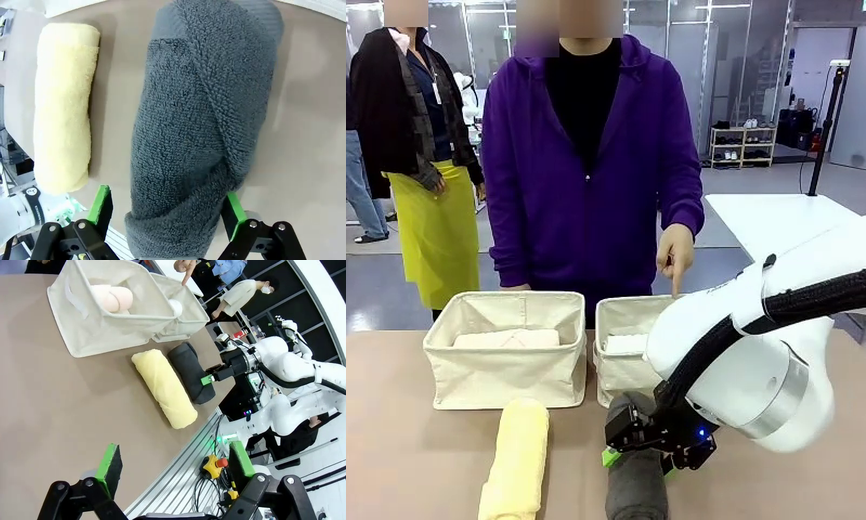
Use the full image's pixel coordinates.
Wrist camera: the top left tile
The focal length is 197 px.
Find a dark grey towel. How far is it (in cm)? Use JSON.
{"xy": [200, 124], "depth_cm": 10.6}
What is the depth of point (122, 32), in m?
0.203
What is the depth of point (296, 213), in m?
0.152
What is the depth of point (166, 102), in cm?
10.8
